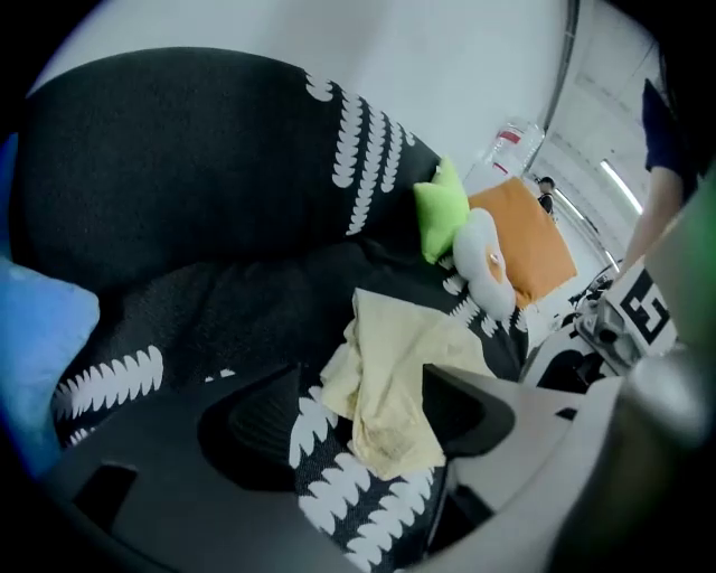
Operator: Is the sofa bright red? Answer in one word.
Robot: No
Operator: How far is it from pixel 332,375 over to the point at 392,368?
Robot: 62 mm.
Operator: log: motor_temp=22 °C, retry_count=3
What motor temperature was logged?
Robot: The logged motor temperature was 22 °C.
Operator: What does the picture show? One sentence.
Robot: A robot gripper's camera looks at a black sofa with a white leaf-like pattern, with a pale yellow cloth and several colourful cushions on it.
